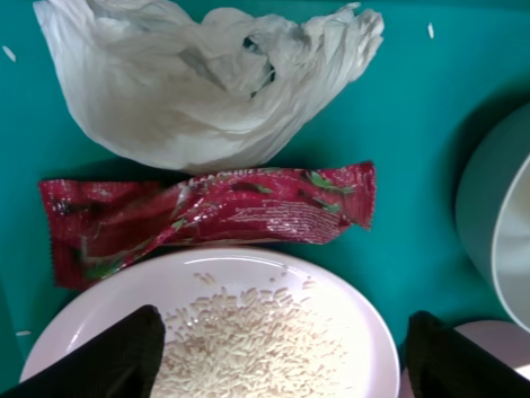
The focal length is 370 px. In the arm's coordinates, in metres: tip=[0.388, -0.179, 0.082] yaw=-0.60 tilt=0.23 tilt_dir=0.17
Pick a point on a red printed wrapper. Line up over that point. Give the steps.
Red printed wrapper: at (258, 205)
Going straight down, the gripper lands at: (259, 229)
Error right in the picture ≈ 0.000 m
Error up in the picture ≈ 0.011 m
Picture right, in the arm's axes = (cos(yaw), sin(yaw)) = (cos(-0.60), sin(-0.60)) = (0.825, -0.565)
Picture up, in the arm's axes = (-sin(yaw), cos(yaw)) = (0.565, 0.825)
Move = error right * picture right + error up * picture up = 0.000 * (0.825, -0.565) + 0.011 * (0.565, 0.825) = (0.006, 0.009) m
New position = tip + move = (0.388, -0.179) + (0.006, 0.009) = (0.394, -0.170) m
Distance to move = sqrt(0.006^2 + 0.009^2) = 0.011 m
Lined up already (within 0.02 m)? 0.011 < 0.02, so yes
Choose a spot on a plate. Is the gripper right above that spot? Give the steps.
Plate: at (158, 283)
Going straight down, the gripper lands at: (259, 229)
Error right in the picture ≈ -0.046 m
Error up in the picture ≈ -0.029 m
Picture right, in the arm's axes = (cos(yaw), sin(yaw)) = (cos(-0.60), sin(-0.60)) = (0.825, -0.565)
Picture up, in the arm's axes = (-sin(yaw), cos(yaw)) = (0.565, 0.825)
Move = error right * picture right + error up * picture up = -0.046 * (0.825, -0.565) + (-0.029) * (0.565, 0.825) = (-0.054, 0.002) m
New position = tip + move = (0.388, -0.179) + (-0.054, 0.002) = (0.334, -0.177) m
Distance to move = sqrt((-0.054)^2 + 0.002^2) = 0.054 m
Lined up (within 0.02 m)? 0.054 >= 0.02, so no
